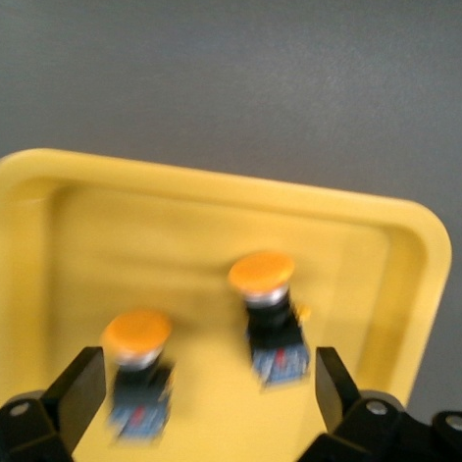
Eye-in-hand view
width (the yellow-orange cap at pixel (x=260, y=273)) = 1.5 inches
distance from camera to the yellow-orange cap at pixel (x=260, y=273) = 8.9 inches
